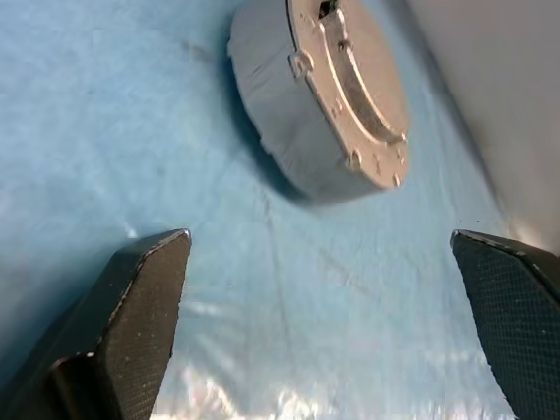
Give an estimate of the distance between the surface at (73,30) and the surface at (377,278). Approximately 157mm.
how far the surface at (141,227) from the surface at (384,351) The distance is about 129mm.
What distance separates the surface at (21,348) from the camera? Somewhere near 71mm.
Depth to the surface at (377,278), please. I'd estimate 190mm.
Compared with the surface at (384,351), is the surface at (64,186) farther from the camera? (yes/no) no
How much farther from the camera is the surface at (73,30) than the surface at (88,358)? by 38mm
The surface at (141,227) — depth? Approximately 96mm.
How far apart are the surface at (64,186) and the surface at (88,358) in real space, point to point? It's about 42mm.
